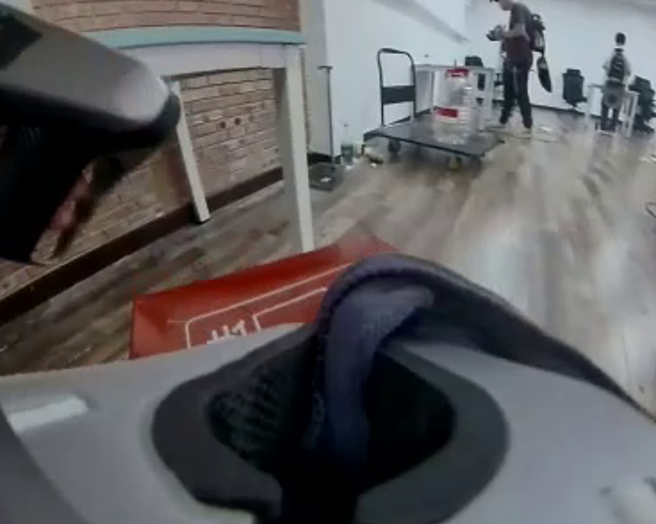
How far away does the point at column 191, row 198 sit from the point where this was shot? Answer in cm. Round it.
121cm.
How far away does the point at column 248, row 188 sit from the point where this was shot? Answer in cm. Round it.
151cm.
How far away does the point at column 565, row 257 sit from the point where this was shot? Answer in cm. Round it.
91cm.
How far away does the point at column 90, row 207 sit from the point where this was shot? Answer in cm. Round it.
11cm.
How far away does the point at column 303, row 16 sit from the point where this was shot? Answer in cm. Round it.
125cm.
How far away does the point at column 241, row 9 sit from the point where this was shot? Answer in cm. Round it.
96cm.
